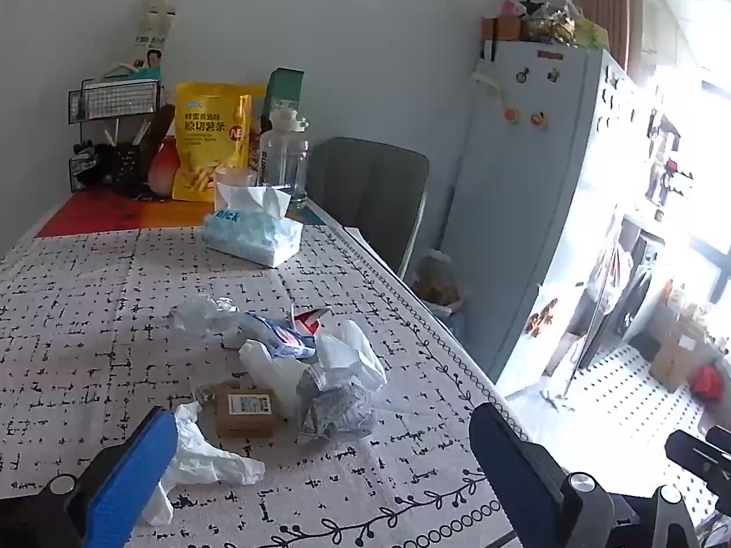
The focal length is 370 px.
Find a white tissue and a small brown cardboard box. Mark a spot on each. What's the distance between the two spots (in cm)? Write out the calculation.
White tissue: pixel (280, 374), depth ≈ 29.3 cm
Small brown cardboard box: pixel (244, 412), depth ≈ 27.2 cm
Difference in the image plane ≈ 3.8 cm
Depth difference = 29.3 - 27.2 = 2.1 cm
Straight-line distance = √(difference in the image plane² + depth difference²) = √(3.8² + 2.1²) = 4.3 cm
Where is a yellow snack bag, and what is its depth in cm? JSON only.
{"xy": [211, 122], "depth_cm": 72.7}
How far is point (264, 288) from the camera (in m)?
0.49
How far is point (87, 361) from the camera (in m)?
0.32
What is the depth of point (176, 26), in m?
0.76
